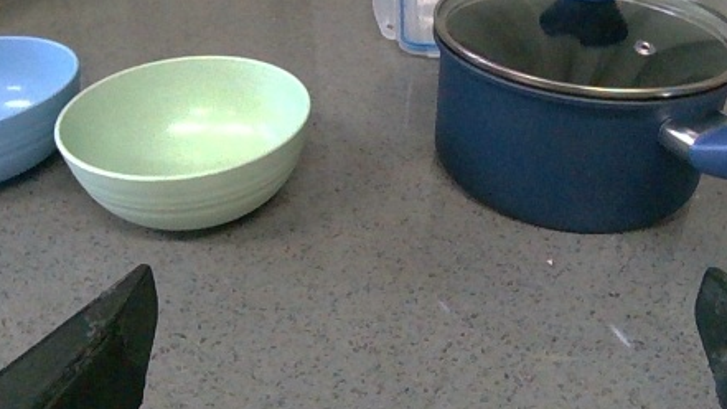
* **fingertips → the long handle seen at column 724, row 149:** 23.5 centimeters.
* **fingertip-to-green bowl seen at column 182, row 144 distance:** 32.9 centimeters.
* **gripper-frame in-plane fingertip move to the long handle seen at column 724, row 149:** Right 14.9 centimeters, down 7.6 centimeters.
